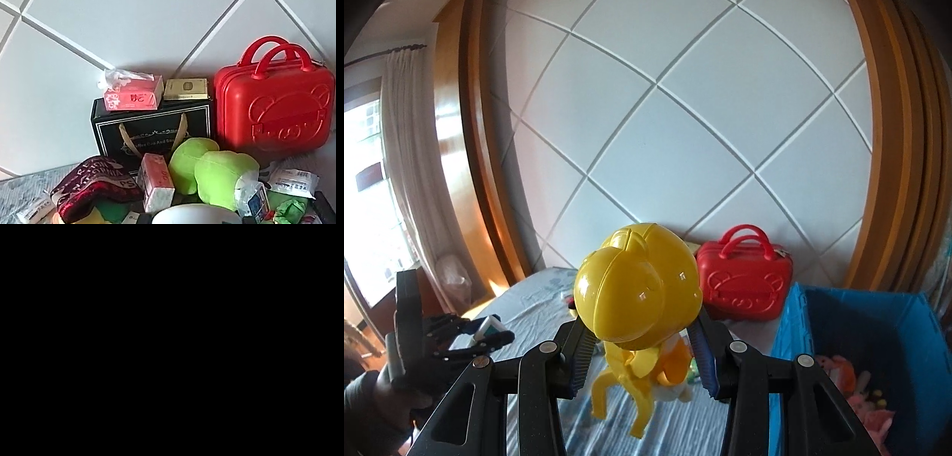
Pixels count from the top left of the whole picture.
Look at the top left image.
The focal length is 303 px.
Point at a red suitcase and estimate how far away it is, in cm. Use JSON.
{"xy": [273, 109], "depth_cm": 65.9}
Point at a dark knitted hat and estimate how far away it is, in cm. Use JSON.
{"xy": [97, 188], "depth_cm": 52.7}
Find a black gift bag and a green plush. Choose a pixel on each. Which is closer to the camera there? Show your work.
Black gift bag: pixel (151, 129), depth: about 68.8 cm
Green plush: pixel (210, 173), depth: about 60.6 cm
Depths: 60.6 < 68.8
Closer: green plush
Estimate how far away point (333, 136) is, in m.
0.844
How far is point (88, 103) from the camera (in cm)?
75.7
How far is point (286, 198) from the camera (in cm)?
62.2
